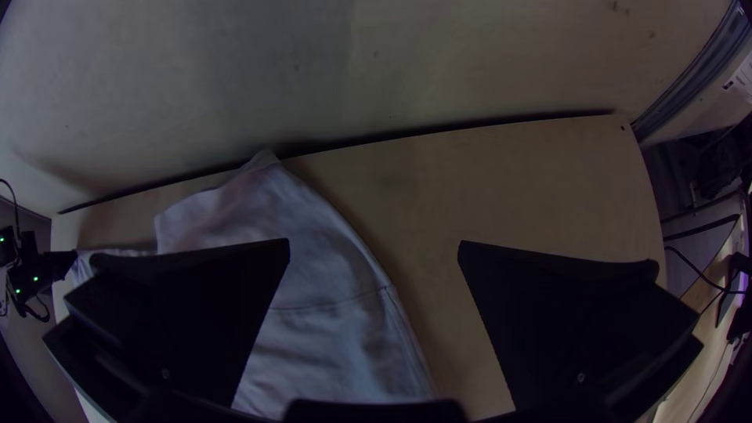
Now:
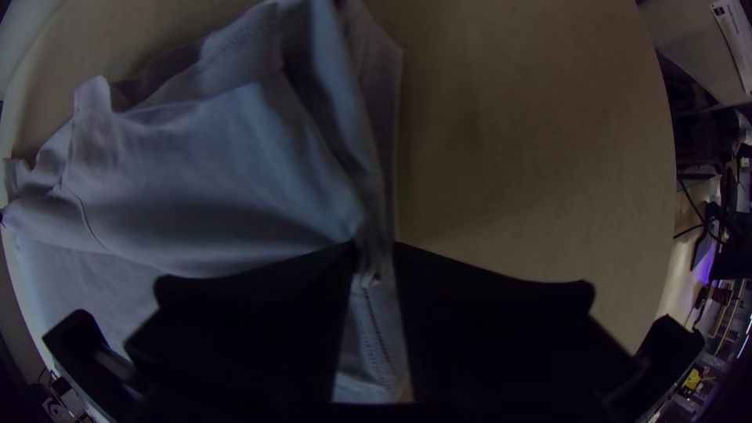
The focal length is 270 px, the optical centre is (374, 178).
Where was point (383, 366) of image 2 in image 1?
out of view
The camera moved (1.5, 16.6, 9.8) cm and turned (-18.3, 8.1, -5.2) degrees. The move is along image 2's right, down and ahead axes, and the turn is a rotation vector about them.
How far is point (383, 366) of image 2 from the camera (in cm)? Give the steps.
Match in image 1: out of view, so can't triangulate
Estimated depth ≈ 11.2 cm
